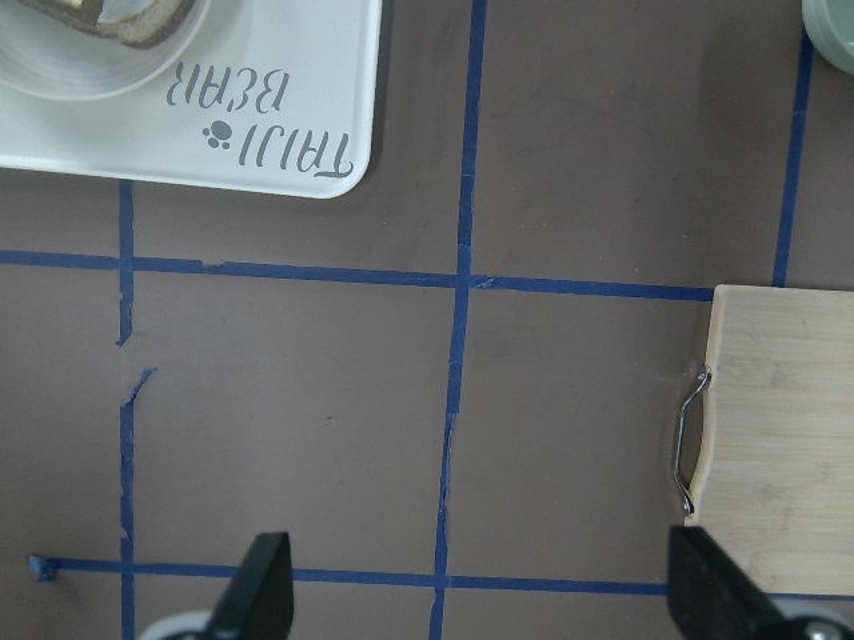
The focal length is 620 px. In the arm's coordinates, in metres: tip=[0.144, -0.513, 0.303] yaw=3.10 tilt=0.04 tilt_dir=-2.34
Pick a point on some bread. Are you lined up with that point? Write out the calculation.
Bread: at (143, 30)
Going straight down, the gripper lands at: (436, 364)
Gap right in the image ~ -0.192 m
Gap up in the image ~ 0.235 m
Image right, in the arm's axes = (cos(yaw), sin(yaw)) = (cos(3.10), sin(3.10)) = (-0.999, 0.042)
Image up, in the arm's axes = (-sin(yaw), cos(yaw)) = (-0.042, -0.999)
Move = gap right * image right + gap up * image up = -0.192 * (-0.999, 0.042) + 0.235 * (-0.042, -0.999) = (0.182, -0.243) m
New position = tip + move = (0.144, -0.513) + (0.182, -0.243) = (0.326, -0.756) m
Distance to move = sqrt(0.182**2 + (-0.243)**2) = 0.304 m
Lined up (within 0.02 m)? 0.304 >= 0.02, so no
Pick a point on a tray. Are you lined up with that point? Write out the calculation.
Tray: at (262, 107)
Going straight down, the gripper lands at: (436, 364)
Gap right in the image ~ -0.118 m
Gap up in the image ~ 0.187 m
Image right, in the arm's axes = (cos(yaw), sin(yaw)) = (cos(3.10), sin(3.10)) = (-0.999, 0.042)
Image up, in the arm's axes = (-sin(yaw), cos(yaw)) = (-0.042, -0.999)
Move = gap right * image right + gap up * image up = -0.118 * (-0.999, 0.042) + 0.187 * (-0.042, -0.999) = (0.110, -0.192) m
New position = tip + move = (0.144, -0.513) + (0.110, -0.192) = (0.254, -0.705) m
Distance to move = sqrt(0.110**2 + (-0.192)**2) = 0.221 m
Lined up (within 0.02 m)? 0.221 >= 0.02, so no
